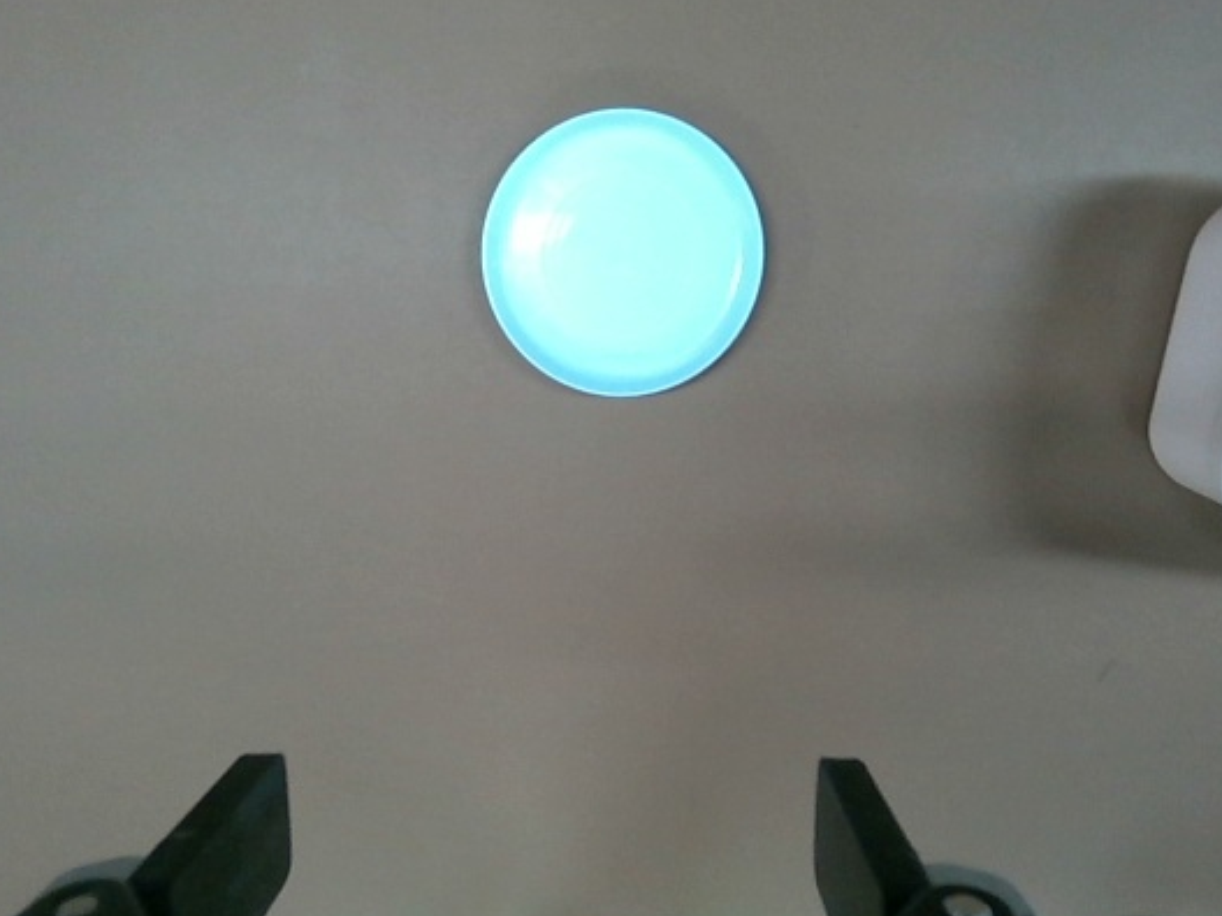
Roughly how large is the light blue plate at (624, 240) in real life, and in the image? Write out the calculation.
True span ≈ 18.5 cm
Opposite edges: (622, 110), (622, 395)
Span in the image = 395 - 110 = 285 px
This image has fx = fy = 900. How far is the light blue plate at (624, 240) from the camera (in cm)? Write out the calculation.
Distance from the camera = focal length · true span / span in the image = 900 · 18.5 / 285 = 58.4 cm
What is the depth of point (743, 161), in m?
0.59
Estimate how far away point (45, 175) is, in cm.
62.2
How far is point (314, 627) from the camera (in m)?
0.67
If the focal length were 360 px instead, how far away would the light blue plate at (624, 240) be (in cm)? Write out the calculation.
Distance from the camera = focal length · true span / span in the image = 360 · 18.5 / 285 = 23.4 cm
